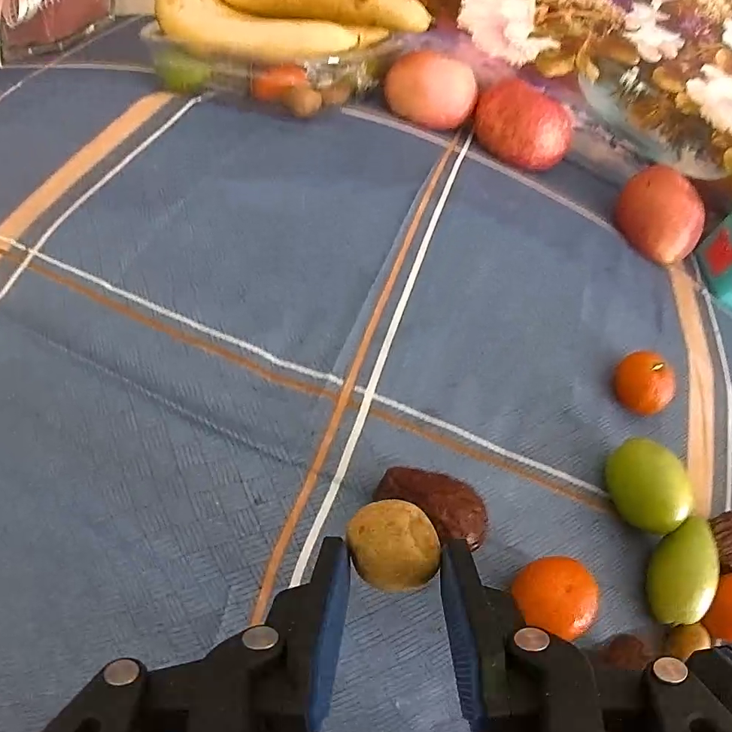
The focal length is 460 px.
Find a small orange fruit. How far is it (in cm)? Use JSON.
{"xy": [642, 383], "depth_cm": 22.7}
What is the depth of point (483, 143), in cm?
31.3
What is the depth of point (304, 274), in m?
0.222
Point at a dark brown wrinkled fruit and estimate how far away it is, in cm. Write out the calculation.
Position in the image: (454, 508)
Endpoints: (386, 470), (486, 534)
Apparent size = sqrt((486 - 386)**2 + (534 - 470)**2) = 119 px
Real size ~ 4.5 cm
Depth = focal length * real size / apparent size = 460 * 4.5 / 119 = 17.4 cm
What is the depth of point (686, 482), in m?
0.196
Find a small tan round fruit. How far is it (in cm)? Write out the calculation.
Position in the image: (391, 536)
Endpoints: (378, 501), (410, 589)
Apparent size = sqrt((410 - 378)**2 + (589 - 501)**2) = 94 px
Real size ~ 2.6 cm
Depth = focal length * real size / apparent size = 460 * 2.6 / 94 = 12.7 cm
